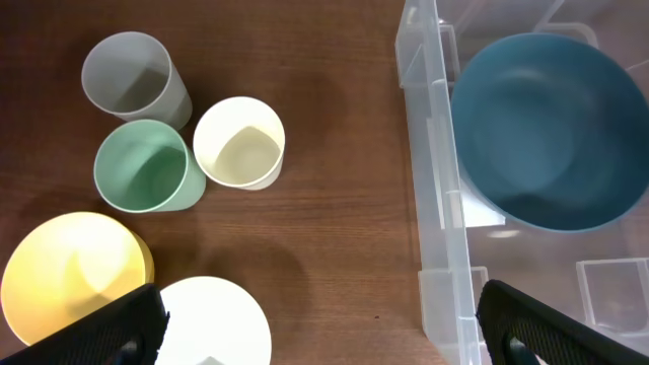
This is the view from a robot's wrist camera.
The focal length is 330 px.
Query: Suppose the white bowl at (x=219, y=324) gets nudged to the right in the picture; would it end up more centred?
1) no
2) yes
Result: 2
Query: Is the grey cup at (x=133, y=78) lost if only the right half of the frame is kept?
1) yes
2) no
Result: 1
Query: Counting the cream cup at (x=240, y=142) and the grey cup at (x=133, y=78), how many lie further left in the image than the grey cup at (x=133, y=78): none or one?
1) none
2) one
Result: 1
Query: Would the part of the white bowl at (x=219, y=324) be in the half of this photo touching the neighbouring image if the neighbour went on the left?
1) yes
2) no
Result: 1
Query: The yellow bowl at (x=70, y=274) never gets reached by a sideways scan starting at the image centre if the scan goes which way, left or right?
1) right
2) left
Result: 1
